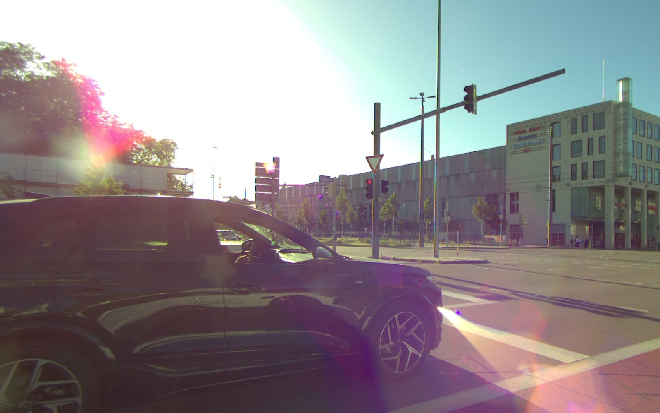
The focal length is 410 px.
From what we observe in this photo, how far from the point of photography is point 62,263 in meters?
2.79

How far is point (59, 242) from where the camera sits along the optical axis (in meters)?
2.82

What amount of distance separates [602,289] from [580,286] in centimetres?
52

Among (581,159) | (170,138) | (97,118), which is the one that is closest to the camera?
(97,118)

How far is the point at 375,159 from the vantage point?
640 inches

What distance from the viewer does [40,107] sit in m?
47.4

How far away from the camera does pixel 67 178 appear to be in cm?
4278

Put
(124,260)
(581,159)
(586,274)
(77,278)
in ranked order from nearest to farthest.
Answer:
(77,278) < (124,260) < (586,274) < (581,159)

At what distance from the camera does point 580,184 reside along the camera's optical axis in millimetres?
61116

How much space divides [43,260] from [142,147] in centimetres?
7090

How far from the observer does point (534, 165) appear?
222ft

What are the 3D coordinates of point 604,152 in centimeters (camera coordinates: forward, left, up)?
(5831, -4083, 774)

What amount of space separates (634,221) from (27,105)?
92813mm

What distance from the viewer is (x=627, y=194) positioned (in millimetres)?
60399

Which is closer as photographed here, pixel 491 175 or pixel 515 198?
pixel 515 198

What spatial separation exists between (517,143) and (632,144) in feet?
56.0

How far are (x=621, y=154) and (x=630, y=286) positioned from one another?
59310 mm

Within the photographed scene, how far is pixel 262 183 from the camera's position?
33.5 meters

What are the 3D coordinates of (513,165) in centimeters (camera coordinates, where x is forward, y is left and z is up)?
(7088, -3282, 697)

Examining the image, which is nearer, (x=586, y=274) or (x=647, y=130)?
(x=586, y=274)

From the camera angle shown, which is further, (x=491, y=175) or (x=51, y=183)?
(x=491, y=175)

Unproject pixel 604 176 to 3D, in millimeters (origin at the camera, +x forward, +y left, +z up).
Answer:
(57831, -40470, 4294)

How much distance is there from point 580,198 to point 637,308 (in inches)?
2492
